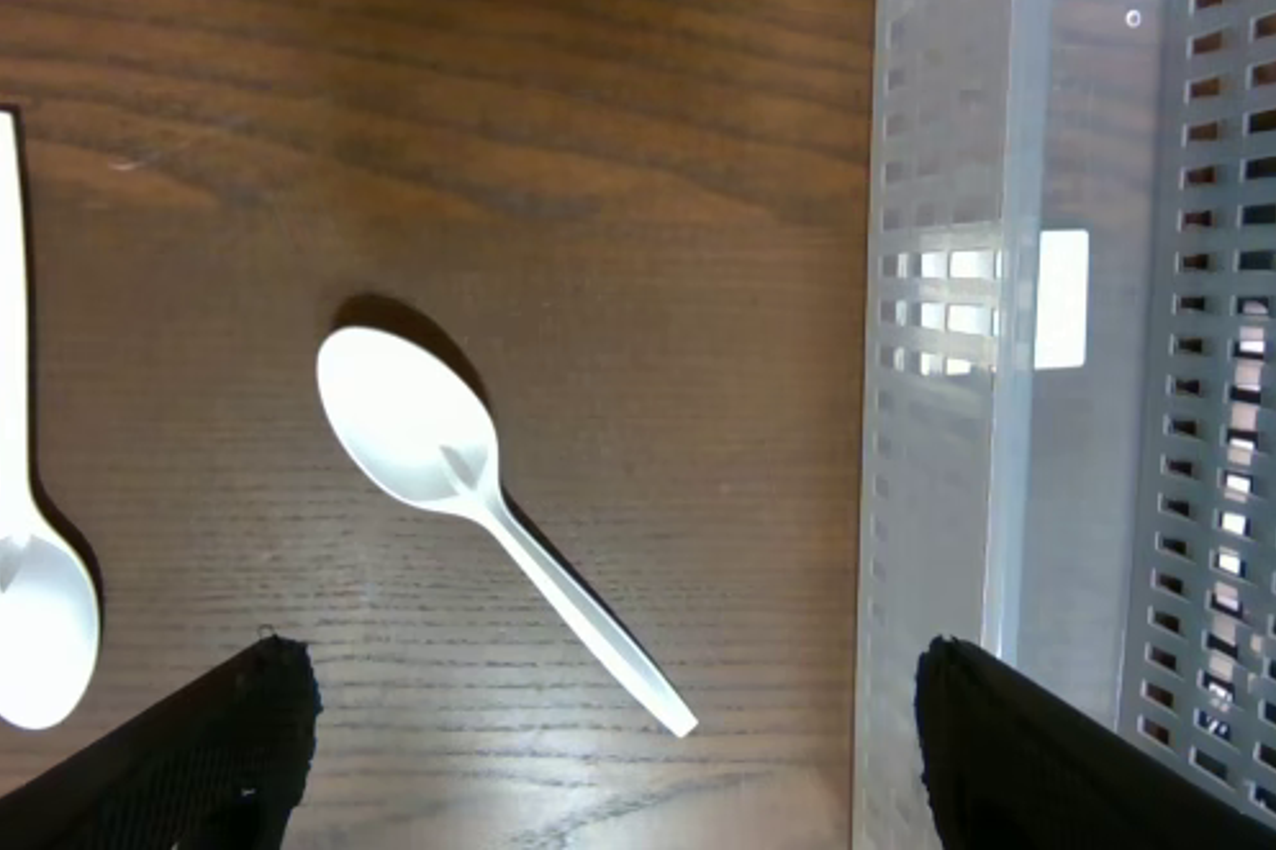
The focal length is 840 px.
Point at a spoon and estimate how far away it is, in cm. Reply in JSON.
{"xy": [409, 417], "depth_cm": 23.7}
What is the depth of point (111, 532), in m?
0.236
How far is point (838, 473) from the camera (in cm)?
27.3
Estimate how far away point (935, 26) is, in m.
0.220
